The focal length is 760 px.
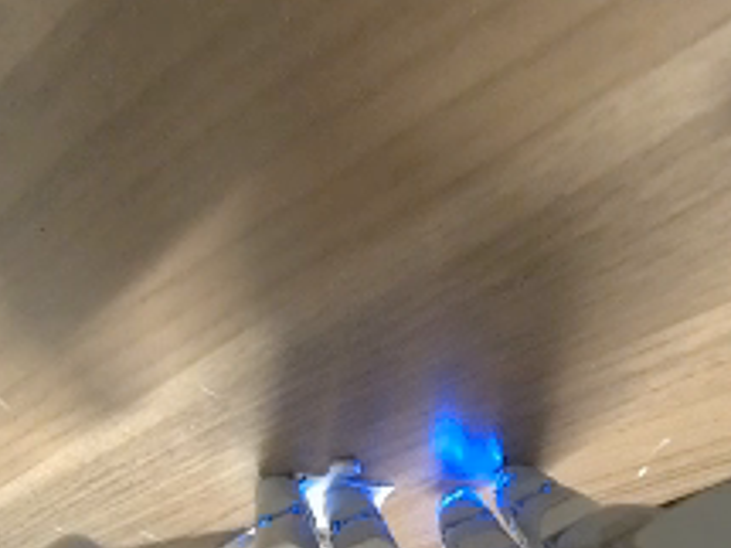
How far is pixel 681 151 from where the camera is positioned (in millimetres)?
97

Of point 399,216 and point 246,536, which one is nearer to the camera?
point 399,216

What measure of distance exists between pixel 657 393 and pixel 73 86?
0.362 feet

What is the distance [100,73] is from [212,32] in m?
0.015

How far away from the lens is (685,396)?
144 millimetres

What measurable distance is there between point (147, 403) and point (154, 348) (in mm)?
19

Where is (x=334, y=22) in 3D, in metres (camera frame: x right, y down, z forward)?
(-0.003, -0.023, 0.085)

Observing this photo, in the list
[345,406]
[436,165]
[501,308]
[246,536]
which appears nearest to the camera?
[436,165]

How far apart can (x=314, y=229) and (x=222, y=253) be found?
1.5cm

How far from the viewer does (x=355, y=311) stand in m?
0.125

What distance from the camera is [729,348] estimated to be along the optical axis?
13.1cm

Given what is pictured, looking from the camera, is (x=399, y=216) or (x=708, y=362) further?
(x=708, y=362)

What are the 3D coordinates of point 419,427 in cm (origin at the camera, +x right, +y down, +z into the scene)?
(1.1, 3.0, 15.6)

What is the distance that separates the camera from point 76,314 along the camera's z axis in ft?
0.416

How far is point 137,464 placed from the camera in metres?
0.171

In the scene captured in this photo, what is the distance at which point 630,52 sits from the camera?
0.285ft

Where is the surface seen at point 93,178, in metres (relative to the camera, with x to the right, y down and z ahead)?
(-0.036, -0.011, 0.104)

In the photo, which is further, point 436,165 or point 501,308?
point 501,308

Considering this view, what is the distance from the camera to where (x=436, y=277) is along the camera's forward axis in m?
0.118

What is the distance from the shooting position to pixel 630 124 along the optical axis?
0.094 meters

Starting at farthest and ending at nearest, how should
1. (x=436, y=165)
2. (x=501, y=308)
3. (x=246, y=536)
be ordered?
(x=246, y=536)
(x=501, y=308)
(x=436, y=165)

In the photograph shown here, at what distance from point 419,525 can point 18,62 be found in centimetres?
14.0
